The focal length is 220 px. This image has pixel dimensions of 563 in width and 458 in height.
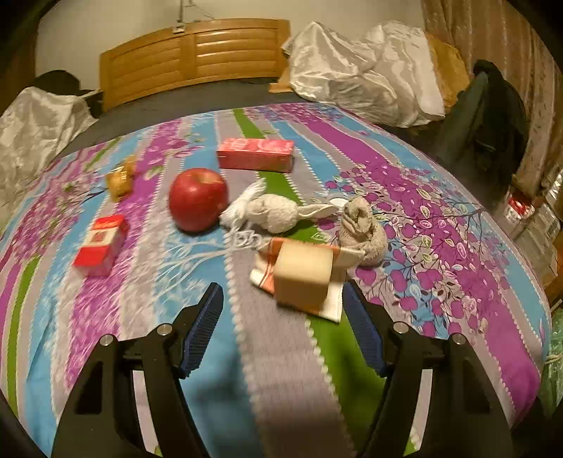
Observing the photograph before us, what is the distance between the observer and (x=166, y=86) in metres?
1.132

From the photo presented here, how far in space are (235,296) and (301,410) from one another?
0.113 m

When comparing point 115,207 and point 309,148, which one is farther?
point 309,148

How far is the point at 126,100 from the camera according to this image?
3.507ft

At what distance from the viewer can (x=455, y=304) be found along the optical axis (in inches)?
6.73

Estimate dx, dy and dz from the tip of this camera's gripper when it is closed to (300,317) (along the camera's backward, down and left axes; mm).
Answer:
(-44, 36, -15)

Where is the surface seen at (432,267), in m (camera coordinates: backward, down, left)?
(-0.208, 0.040, -0.175)

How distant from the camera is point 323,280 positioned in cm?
14.2

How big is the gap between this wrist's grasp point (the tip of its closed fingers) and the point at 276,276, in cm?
1.8

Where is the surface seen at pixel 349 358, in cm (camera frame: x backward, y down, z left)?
(-14.7, 10.0, -5.3)

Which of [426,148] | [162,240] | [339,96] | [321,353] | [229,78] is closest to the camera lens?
[321,353]

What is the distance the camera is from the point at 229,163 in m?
0.355

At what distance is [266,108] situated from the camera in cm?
69.2

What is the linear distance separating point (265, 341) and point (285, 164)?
27.3 cm

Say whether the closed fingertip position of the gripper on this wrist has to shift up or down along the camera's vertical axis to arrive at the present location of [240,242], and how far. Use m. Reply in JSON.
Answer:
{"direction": "up", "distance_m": 0.025}

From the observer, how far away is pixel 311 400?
124 millimetres

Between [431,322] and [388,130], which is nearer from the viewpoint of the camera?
[431,322]

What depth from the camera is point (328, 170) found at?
0.353m

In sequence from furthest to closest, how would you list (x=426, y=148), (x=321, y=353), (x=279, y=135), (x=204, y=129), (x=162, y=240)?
(x=426, y=148) → (x=204, y=129) → (x=279, y=135) → (x=162, y=240) → (x=321, y=353)

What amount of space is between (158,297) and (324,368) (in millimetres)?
160

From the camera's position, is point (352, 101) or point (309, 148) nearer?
point (309, 148)

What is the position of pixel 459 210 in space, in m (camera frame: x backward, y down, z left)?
(-0.285, -0.041, -0.308)

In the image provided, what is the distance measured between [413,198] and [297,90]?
2.783 ft

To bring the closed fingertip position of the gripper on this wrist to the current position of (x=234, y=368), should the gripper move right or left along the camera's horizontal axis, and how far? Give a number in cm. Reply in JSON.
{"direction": "left", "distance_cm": 3.8}

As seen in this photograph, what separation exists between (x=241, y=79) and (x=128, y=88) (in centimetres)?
88.6

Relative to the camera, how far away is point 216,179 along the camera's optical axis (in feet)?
0.798

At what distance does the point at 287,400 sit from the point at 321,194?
258mm
